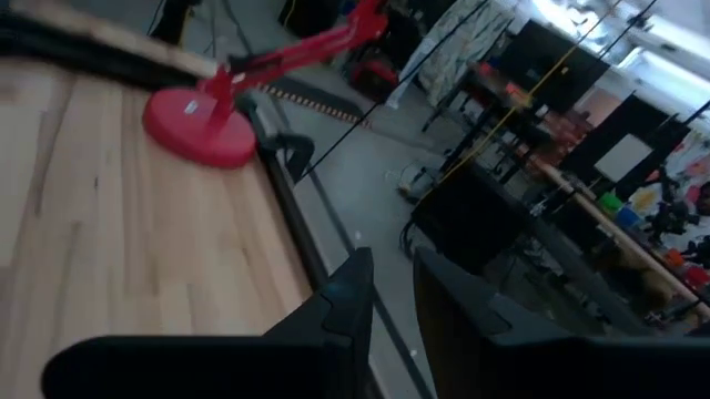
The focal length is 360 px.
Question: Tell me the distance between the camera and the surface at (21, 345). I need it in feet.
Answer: 0.8

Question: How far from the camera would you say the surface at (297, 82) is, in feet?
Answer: 10.7

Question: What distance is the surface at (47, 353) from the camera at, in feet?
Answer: 0.8

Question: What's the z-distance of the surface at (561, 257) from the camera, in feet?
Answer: 7.2

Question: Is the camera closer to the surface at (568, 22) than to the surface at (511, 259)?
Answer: No

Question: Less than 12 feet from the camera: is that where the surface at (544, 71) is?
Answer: Yes

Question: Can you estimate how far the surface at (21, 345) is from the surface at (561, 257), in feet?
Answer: 8.1

